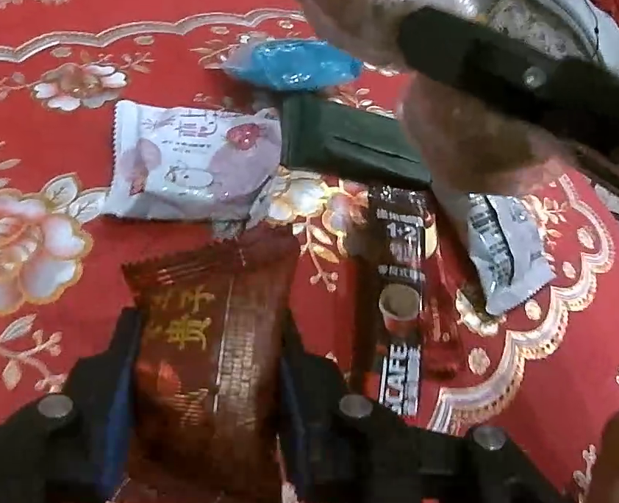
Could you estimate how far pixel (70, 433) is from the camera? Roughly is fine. 7 cm
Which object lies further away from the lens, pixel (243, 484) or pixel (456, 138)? Pixel (456, 138)
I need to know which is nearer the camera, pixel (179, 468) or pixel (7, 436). Pixel (7, 436)
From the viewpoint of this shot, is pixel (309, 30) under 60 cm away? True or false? True
